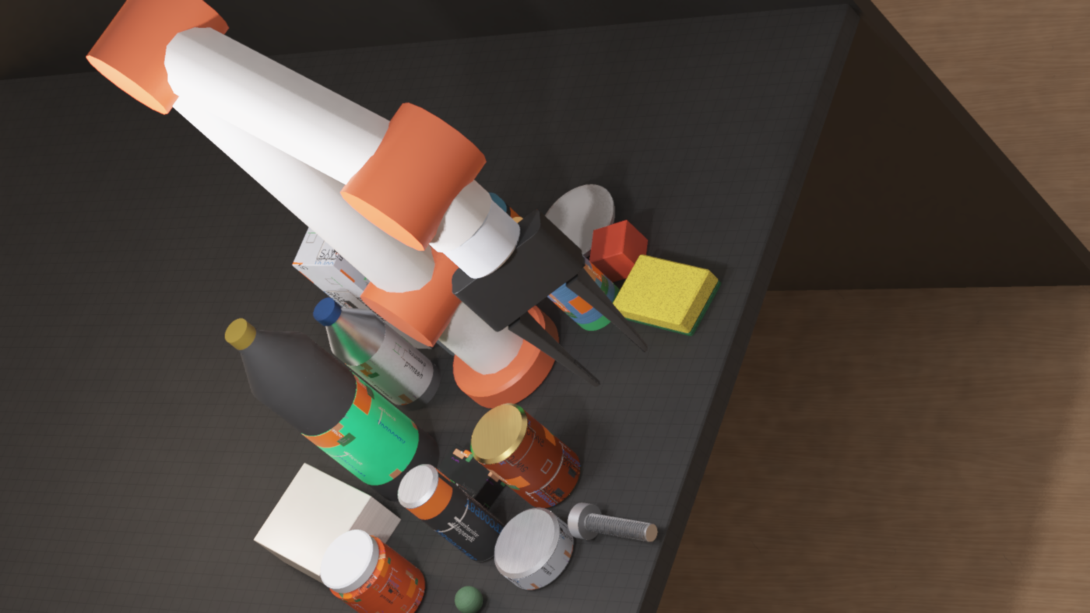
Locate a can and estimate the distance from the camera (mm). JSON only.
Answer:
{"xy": [533, 548], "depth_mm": 3277}

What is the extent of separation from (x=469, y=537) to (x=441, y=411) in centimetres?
24.7

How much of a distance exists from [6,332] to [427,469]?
1029 mm

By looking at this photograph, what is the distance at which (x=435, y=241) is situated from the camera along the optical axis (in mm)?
2943

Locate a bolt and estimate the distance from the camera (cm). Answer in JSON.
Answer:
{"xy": [596, 523], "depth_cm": 325.5}

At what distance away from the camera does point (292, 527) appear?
3.49 meters

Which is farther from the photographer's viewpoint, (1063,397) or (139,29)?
(1063,397)

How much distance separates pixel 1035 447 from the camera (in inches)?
150.29

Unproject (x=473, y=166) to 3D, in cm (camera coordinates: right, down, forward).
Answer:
(-6.7, -13.2, 292.0)

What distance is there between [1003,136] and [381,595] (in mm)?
1236

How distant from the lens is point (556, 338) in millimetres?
3468

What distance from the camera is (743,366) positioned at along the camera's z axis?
164.72 inches

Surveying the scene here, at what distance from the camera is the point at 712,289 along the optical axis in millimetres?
3364

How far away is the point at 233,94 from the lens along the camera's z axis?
2.97 meters

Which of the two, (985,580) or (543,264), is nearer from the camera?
(543,264)

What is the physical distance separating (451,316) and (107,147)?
99.3 cm

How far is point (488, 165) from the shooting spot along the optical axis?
12.179 ft

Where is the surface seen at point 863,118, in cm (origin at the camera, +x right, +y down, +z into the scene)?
(38.4, -22.6, 371.4)

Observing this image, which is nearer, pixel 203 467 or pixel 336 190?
pixel 336 190
